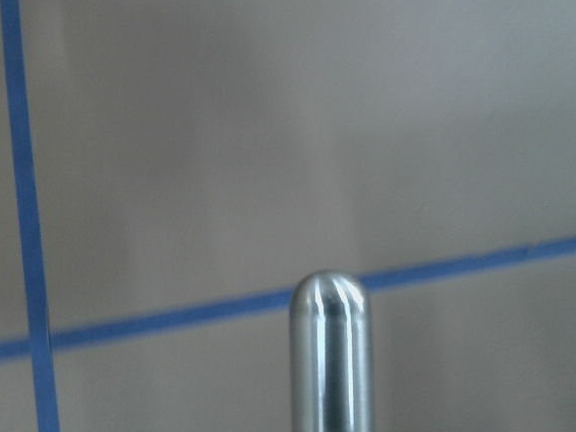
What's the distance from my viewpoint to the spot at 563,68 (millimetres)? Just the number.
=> 342
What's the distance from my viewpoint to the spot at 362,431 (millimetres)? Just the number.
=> 119
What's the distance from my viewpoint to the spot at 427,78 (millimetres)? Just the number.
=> 330
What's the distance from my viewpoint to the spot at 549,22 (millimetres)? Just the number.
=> 350
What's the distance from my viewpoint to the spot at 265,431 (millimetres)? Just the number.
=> 284
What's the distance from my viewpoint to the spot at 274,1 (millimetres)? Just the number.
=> 325
